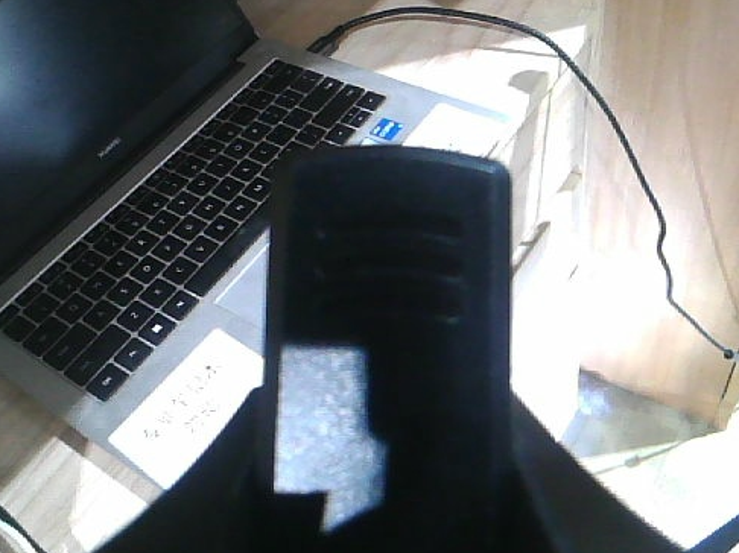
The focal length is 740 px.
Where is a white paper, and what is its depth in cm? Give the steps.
Location: (177, 423)
Endpoints: (137, 464), (248, 348)
Span in pixels = √((248 − 137)² + (464 − 348)²) = 161 px
Real span ≈ 8.0 cm
Depth = focal length × real span / span in pixels = 740 × 8.0 / 161 = 36.8 cm
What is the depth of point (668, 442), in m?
1.168
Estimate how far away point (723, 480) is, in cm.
112.0
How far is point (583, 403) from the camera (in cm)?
122.8
